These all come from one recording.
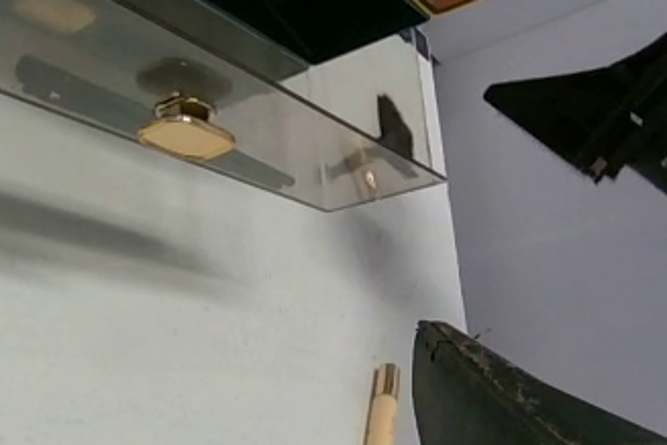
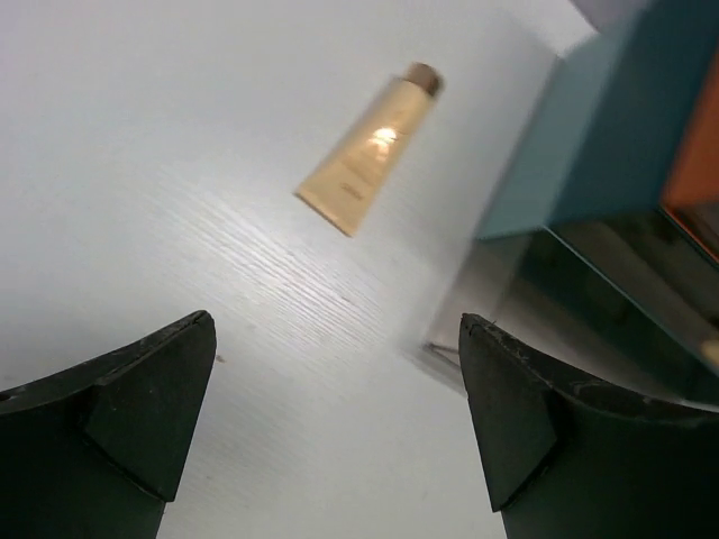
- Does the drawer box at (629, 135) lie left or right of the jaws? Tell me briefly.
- Right!
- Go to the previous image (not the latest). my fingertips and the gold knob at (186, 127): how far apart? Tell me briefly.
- Around 16.3 cm, I'd say.
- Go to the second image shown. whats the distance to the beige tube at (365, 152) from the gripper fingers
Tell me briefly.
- 21.9 cm in a straight line.
